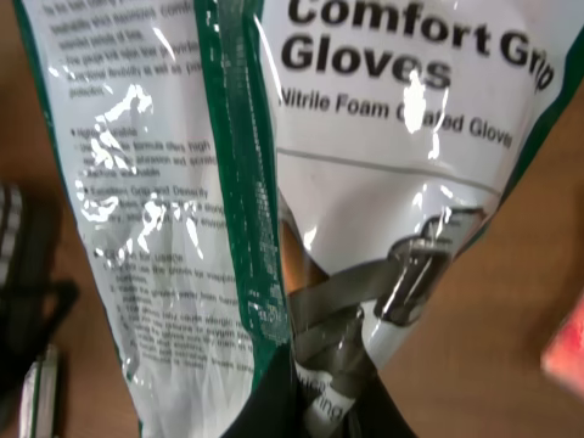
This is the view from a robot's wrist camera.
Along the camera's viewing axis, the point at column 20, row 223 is 0.56 meters out.
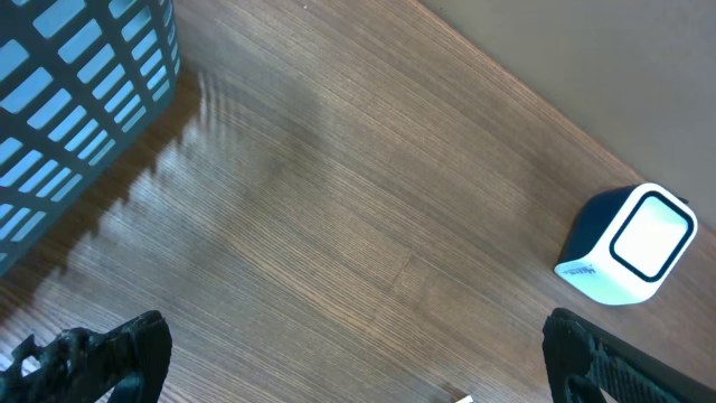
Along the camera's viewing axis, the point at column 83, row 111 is 0.23 meters out.
